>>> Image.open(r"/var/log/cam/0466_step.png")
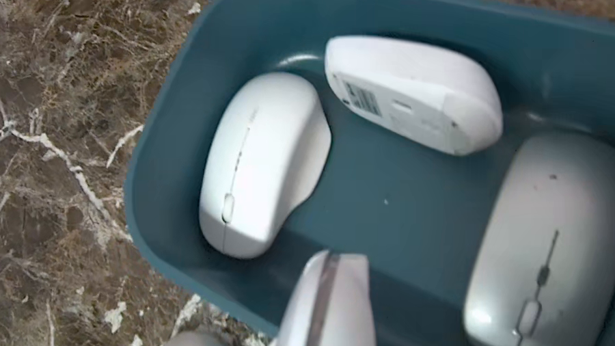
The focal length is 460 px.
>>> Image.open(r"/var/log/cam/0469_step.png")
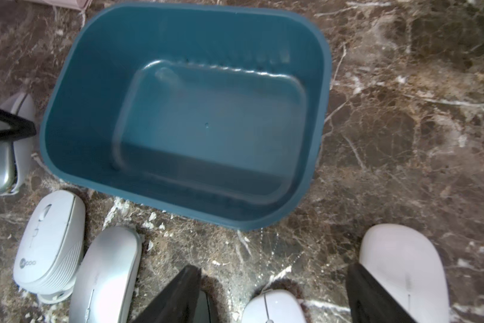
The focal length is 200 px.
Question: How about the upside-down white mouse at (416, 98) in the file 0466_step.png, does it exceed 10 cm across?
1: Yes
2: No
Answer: 2

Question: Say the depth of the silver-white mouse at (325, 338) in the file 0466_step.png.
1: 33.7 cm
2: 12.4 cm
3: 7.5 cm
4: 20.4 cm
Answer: 3

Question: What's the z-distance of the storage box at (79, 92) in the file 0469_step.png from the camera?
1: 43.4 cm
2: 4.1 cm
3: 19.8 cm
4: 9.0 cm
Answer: 3

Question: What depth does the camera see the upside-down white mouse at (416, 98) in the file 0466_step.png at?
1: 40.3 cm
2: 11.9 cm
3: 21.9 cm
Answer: 3

